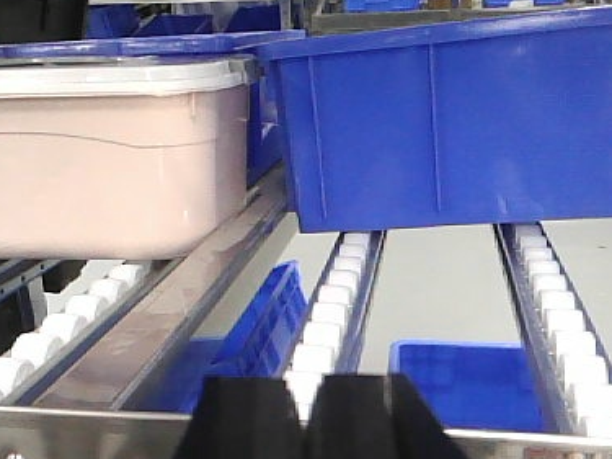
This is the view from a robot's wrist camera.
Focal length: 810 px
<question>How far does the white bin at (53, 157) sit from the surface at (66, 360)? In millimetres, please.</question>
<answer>189</answer>
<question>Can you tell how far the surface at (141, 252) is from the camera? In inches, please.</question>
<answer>25</answer>
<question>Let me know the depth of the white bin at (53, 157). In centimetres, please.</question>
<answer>61</answer>
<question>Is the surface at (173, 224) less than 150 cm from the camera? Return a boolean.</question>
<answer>True</answer>
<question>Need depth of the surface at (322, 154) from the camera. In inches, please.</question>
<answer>27</answer>
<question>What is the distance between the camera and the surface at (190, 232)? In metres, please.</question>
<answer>0.62</answer>
